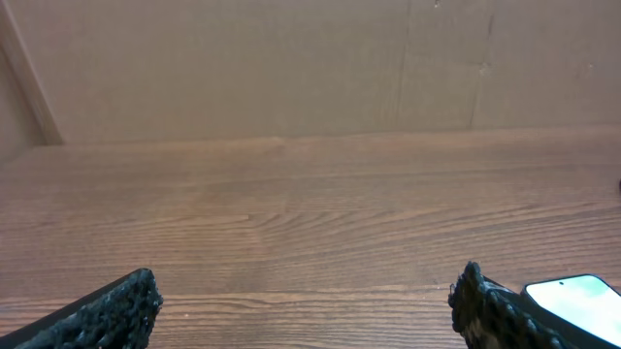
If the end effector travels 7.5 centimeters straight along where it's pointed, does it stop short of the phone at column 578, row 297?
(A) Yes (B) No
A
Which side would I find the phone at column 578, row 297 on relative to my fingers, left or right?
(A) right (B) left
A
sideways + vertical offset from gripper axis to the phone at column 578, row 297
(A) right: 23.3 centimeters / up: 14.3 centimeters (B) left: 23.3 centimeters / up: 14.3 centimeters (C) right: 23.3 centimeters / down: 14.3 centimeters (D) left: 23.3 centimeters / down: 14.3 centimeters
C
